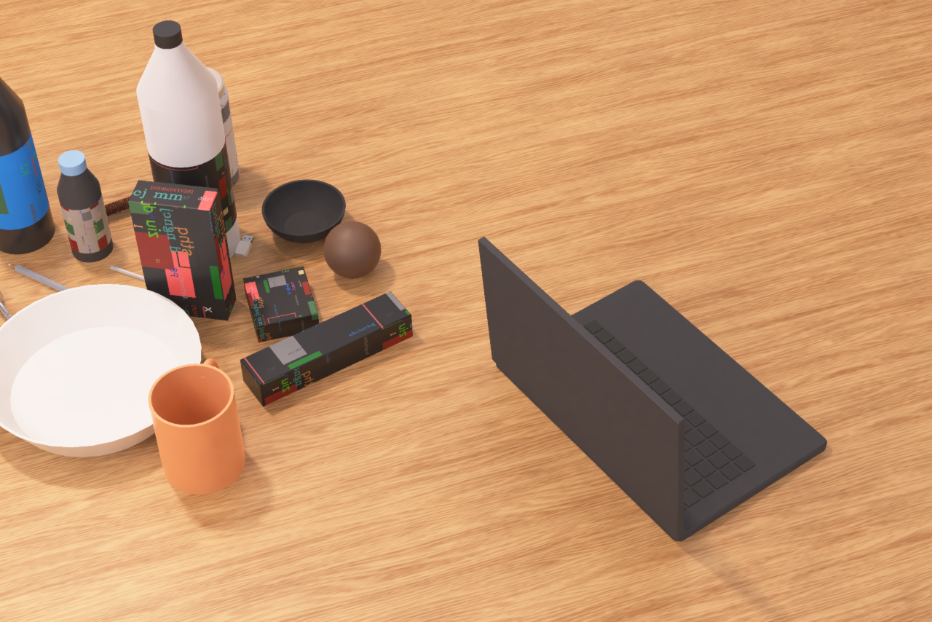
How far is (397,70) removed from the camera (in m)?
2.26

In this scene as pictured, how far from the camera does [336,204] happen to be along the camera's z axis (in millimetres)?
2041

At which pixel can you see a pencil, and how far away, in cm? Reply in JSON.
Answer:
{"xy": [38, 277], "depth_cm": 197.5}

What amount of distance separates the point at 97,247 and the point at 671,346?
680mm

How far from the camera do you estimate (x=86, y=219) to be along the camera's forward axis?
195.7cm

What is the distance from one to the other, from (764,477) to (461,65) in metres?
0.78

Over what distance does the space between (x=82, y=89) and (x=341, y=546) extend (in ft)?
2.76

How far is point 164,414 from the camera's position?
1.76 metres

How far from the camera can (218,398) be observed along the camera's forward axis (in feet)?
5.79

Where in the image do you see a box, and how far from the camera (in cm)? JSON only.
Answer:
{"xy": [280, 304], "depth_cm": 191.2}

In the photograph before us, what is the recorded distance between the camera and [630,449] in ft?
5.49

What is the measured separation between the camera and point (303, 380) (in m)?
1.85

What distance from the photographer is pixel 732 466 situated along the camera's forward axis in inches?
69.04

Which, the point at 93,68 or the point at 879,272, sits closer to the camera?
the point at 879,272

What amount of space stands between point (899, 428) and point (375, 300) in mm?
588

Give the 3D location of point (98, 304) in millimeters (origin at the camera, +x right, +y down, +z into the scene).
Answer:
(-415, -8, 1916)

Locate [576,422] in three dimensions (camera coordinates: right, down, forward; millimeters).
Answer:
(114, 116, 1759)

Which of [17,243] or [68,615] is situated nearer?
[68,615]

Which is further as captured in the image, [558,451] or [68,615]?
[558,451]
